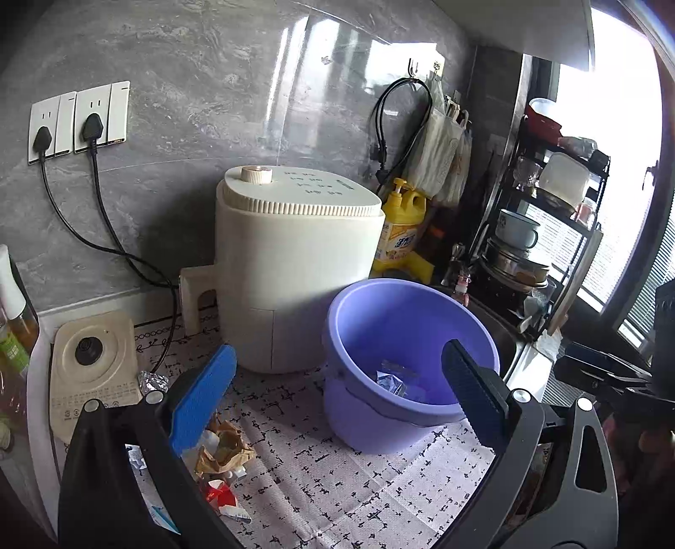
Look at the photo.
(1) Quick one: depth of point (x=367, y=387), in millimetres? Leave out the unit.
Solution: 186
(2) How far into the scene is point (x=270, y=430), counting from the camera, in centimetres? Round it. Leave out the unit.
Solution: 28
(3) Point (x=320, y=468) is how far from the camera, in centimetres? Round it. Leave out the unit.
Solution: 25
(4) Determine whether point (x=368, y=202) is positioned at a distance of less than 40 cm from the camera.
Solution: Yep
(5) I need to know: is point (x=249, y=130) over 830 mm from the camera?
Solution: Nope
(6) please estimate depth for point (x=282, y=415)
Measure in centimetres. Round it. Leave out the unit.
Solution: 30
